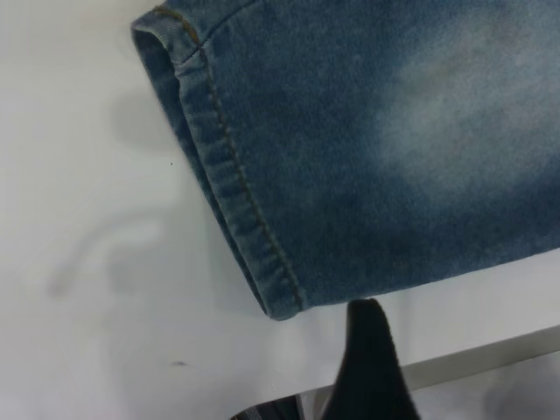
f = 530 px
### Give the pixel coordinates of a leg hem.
[235, 174]

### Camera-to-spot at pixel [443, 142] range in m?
0.259 meters

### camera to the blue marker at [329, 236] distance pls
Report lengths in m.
no blue marker in this image

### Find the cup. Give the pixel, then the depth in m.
not visible

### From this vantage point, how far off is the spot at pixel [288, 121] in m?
0.251 meters

